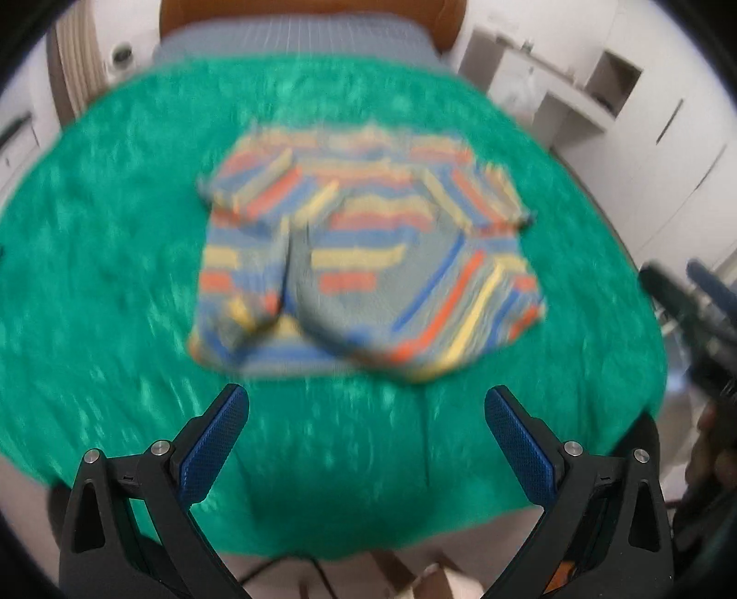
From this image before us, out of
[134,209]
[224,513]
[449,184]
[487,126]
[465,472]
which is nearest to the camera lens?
[224,513]

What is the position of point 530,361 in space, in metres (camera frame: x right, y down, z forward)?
(0.171, 0.058, 0.254)

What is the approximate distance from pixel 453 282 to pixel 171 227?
303mm

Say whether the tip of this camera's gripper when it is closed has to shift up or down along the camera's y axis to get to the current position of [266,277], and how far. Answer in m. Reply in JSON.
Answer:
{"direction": "up", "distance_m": 0.056}

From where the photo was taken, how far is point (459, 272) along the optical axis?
0.264 m

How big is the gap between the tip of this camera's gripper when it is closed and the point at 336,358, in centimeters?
8.5

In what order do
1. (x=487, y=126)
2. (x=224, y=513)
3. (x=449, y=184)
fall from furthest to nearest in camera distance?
1. (x=487, y=126)
2. (x=449, y=184)
3. (x=224, y=513)

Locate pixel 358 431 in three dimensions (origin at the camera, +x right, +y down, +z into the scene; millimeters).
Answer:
(-6, 94, 198)

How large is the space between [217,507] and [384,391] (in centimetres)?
16.2

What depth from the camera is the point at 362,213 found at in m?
0.289

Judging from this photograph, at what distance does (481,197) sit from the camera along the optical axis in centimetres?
35.3

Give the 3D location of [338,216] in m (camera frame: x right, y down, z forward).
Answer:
(-0.028, -0.091, 0.279)

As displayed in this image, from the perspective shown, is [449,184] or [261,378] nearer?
[261,378]

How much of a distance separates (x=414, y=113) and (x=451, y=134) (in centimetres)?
11.4

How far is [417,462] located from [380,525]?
5.8 centimetres

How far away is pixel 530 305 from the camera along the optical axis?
0.806 feet

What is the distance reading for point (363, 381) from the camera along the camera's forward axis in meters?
0.217

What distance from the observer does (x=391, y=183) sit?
33.0cm

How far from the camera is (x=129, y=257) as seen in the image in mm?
222

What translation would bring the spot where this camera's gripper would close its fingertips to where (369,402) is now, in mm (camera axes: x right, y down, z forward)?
(3, 39, 79)

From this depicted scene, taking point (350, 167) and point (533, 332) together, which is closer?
point (533, 332)

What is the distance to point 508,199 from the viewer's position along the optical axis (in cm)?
37.6

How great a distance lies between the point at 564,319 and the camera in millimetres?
291

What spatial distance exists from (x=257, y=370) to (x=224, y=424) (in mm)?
118

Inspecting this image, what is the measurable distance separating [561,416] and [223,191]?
431 mm

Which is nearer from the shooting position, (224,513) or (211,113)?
(224,513)

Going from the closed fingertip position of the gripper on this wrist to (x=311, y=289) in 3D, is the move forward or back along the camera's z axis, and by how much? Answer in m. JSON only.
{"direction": "forward", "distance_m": 0.043}
